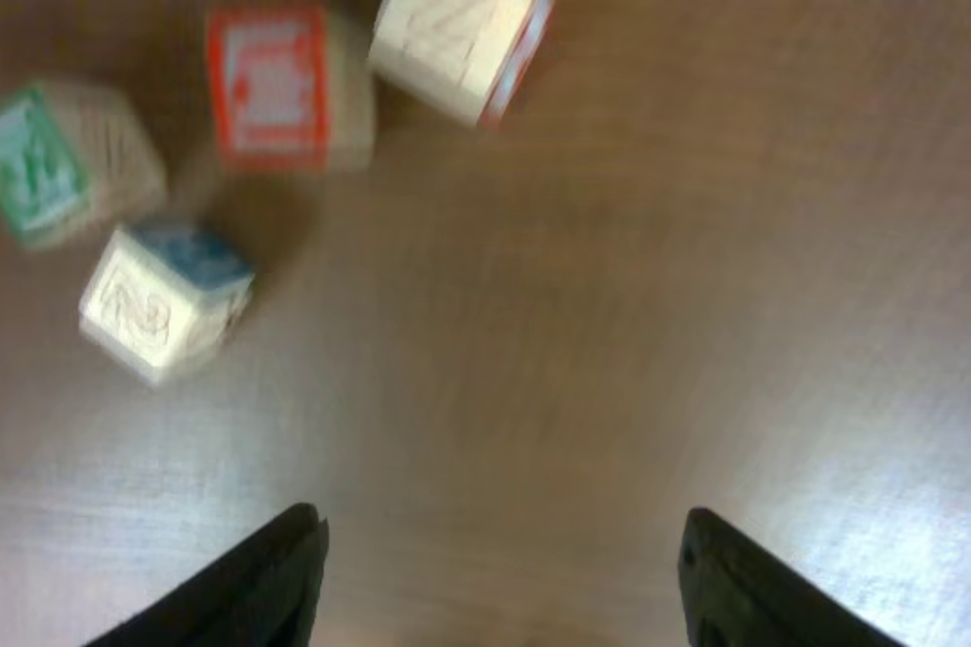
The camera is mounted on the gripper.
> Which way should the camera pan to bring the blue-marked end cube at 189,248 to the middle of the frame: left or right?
left
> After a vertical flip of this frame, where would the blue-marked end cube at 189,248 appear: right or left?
left
